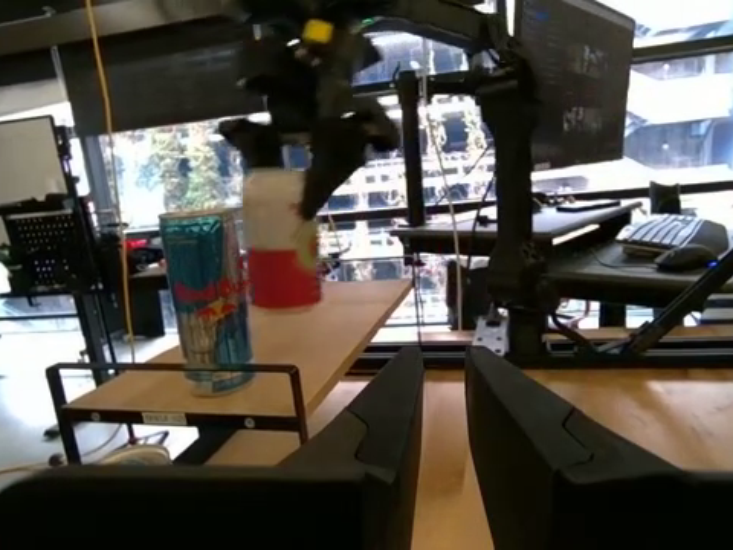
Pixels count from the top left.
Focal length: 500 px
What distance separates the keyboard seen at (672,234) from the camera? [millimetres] 1044 mm
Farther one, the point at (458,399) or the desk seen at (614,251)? the desk seen at (614,251)
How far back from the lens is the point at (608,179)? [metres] 3.109 m
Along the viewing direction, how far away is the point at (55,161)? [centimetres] 322.9 cm
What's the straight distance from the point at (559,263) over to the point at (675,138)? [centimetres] 262.9 cm
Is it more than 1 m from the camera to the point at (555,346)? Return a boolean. false
